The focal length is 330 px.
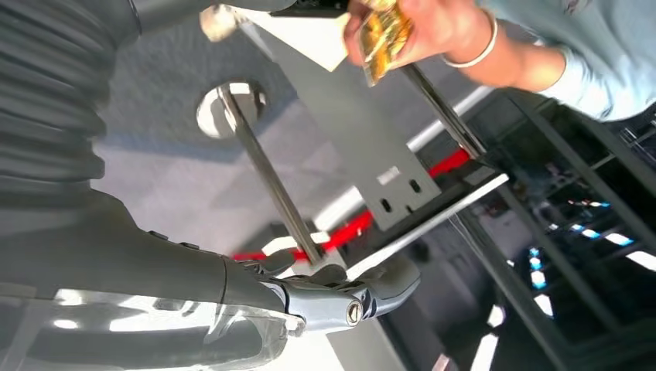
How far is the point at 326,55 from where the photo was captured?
589mm

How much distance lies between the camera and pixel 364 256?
0.979 meters

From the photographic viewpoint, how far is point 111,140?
1.410 metres

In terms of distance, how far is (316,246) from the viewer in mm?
1236
